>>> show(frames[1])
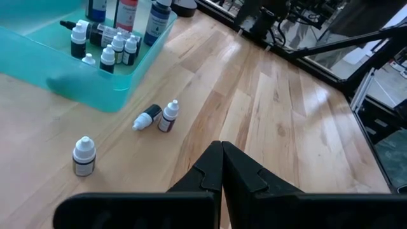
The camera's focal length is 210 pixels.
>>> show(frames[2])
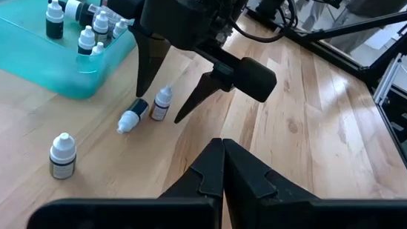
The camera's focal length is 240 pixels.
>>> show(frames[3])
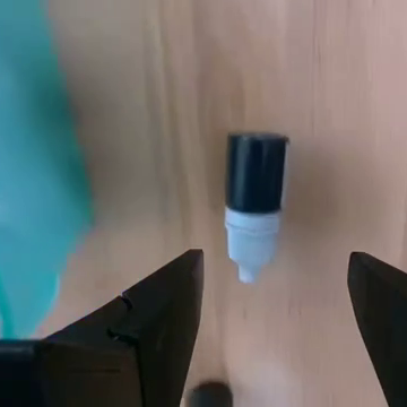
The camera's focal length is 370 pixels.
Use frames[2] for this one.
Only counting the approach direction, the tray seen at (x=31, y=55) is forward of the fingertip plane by 136 mm.
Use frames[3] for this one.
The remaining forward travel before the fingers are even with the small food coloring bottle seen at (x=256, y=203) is 10 mm.
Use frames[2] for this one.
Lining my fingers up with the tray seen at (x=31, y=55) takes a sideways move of 177 mm left.
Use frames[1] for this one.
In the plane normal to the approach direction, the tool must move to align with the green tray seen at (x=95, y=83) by 136 mm left and 12 mm up.
